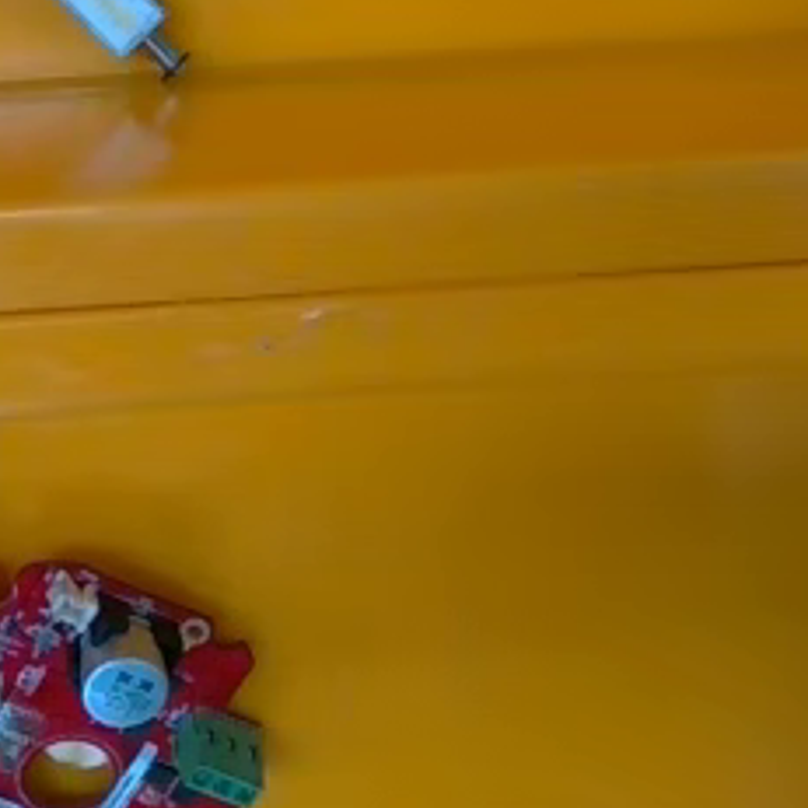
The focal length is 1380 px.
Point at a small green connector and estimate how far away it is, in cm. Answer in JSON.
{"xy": [211, 753], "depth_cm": 26.9}
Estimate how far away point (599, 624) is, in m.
0.276
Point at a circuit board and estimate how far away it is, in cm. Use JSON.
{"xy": [103, 729], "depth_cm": 27.3}
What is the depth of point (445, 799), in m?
0.291
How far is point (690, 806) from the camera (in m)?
0.293
